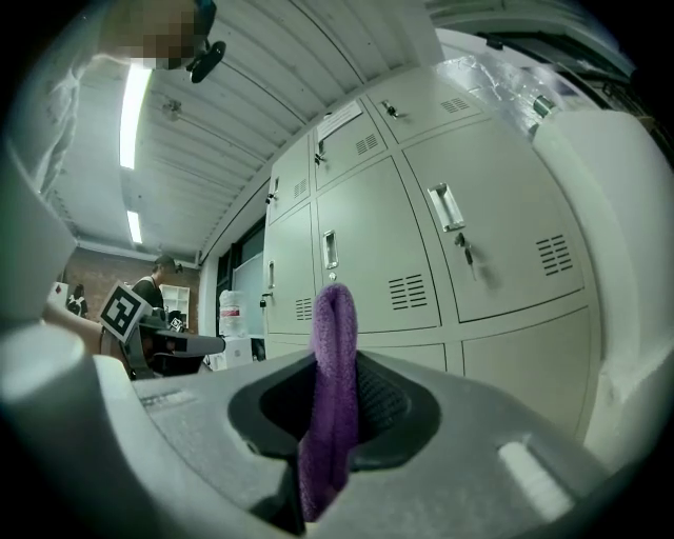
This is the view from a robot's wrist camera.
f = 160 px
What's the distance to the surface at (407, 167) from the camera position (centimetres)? 33.1 cm
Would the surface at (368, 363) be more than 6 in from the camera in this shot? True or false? False
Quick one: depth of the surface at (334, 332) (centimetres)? 9.5 cm
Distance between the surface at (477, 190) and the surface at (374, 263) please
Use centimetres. 26.8 cm
